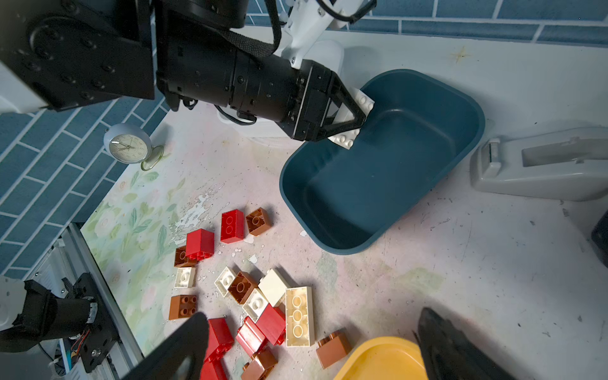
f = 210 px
> If I'm looking through this camera, how far away is the teal tub near 473,108 in m? Number only.
0.245
> If I'm looking through this camera, how far away is the surface at 383,160 in m? Number only.
0.329
> If I'm looking through this camera, how far away is the surface at 224,319 in m? Number only.
0.325
> If I'm looking through this camera, how far away is the surface at 456,275 in m? Number only.
0.250
